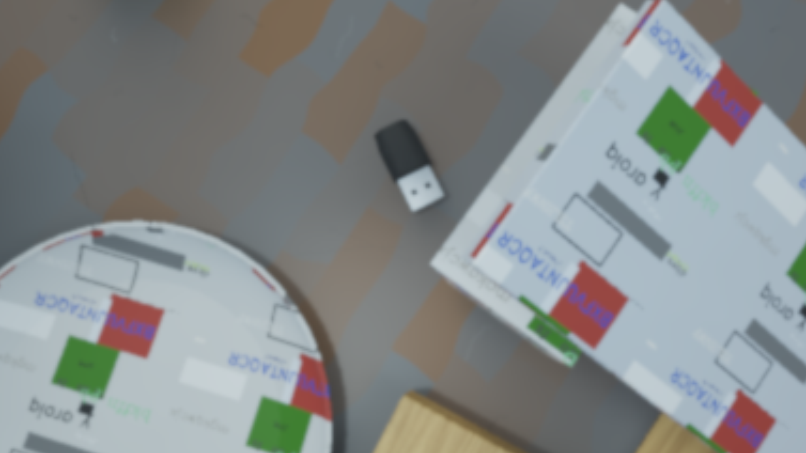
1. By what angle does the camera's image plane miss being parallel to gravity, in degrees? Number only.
80
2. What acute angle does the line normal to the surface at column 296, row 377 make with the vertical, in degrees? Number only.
22
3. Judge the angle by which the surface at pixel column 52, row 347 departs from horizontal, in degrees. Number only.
0
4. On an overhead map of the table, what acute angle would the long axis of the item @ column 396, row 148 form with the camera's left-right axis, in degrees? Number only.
64
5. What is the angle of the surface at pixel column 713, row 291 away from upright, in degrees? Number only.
60
